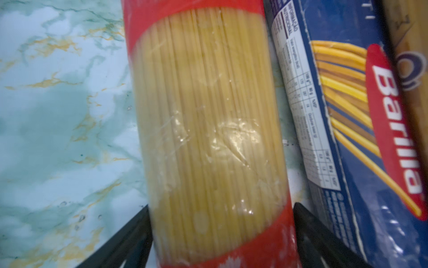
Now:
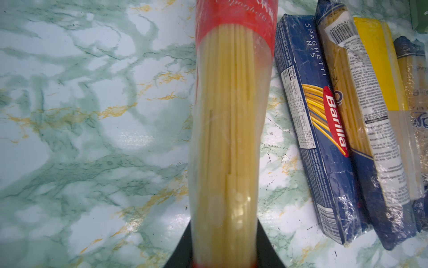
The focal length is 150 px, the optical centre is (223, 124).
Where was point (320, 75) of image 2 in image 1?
[360, 18]
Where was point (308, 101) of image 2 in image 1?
[325, 82]
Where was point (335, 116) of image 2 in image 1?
[396, 119]
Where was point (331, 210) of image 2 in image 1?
out of view
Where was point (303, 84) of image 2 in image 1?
[313, 42]
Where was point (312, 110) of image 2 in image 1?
[334, 103]
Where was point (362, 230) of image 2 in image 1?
out of view
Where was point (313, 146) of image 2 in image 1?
[335, 185]
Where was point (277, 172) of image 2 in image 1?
hidden
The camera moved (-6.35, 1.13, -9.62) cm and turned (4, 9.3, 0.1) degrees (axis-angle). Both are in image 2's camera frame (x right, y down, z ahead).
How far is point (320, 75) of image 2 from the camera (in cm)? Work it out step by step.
In image 1: (360, 18)
Lens distortion: small, but non-square pixels can throw off triangulation
Estimated depth: about 18.5 cm
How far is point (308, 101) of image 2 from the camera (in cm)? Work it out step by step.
In image 1: (325, 82)
Lens distortion: small
Corrected for the turn = (325, 82) rotated by (-4, -9.3, -0.1) degrees = (291, 96)
Parallax in x = 291 - 308 = -17 px
Pixels from centre = 291 - 223 = 68 px
Depth = (focal length * move right - pixels from centre * move ahead) / parallax = (150 * (-6.35) - 68 * (-9.62)) / (-17) = (-952.5 - (-654.16)) / (-17) = -298.34 / (-17) = 17.5 cm
